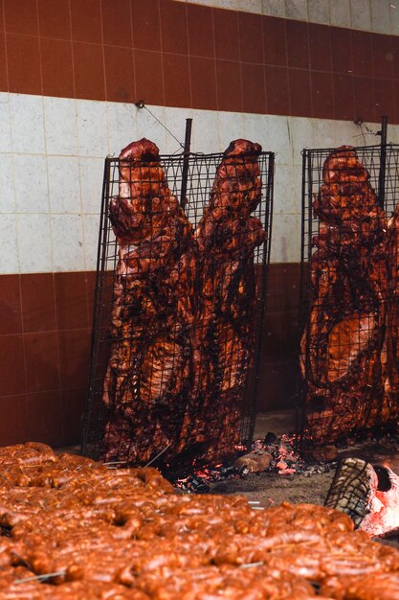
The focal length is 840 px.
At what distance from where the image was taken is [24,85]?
6.79m

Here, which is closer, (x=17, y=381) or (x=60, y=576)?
(x=60, y=576)

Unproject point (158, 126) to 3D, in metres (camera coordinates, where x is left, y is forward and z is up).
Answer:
(0.37, 7.55, 1.56)

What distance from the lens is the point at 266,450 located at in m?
6.62

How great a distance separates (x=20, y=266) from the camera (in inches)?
267

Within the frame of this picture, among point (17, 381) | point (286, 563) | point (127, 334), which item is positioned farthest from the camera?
point (17, 381)

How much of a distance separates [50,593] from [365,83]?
25.8 ft

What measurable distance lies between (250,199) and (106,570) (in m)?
4.01

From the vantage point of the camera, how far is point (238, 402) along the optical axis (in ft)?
20.9

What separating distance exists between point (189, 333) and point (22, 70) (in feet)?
8.58

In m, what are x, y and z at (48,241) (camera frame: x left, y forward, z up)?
(1.24, 6.92, 0.48)

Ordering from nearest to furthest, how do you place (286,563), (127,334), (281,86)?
(286,563) → (127,334) → (281,86)

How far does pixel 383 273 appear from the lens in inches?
264

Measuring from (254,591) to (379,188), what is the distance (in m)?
5.16

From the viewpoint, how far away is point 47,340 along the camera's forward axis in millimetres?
6910

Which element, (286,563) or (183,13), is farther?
(183,13)

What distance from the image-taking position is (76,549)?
259 cm

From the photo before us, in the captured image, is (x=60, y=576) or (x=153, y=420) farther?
(x=153, y=420)

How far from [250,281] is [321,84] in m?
3.38

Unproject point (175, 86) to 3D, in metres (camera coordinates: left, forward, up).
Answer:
(0.22, 7.67, 1.94)

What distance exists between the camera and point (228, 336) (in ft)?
20.3

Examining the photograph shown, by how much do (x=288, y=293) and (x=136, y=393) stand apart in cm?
302

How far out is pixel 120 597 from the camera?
2.29 m
